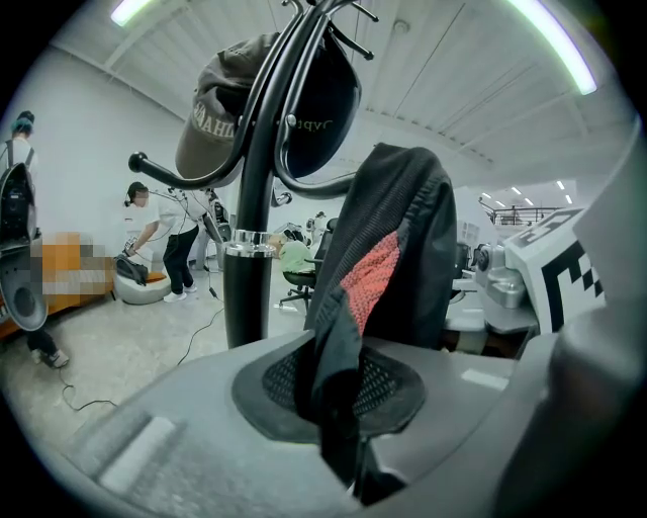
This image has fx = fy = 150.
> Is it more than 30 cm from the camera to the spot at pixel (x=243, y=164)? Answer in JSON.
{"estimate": false}
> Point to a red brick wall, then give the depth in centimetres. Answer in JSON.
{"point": null, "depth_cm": null}
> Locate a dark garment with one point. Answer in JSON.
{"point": [389, 244]}
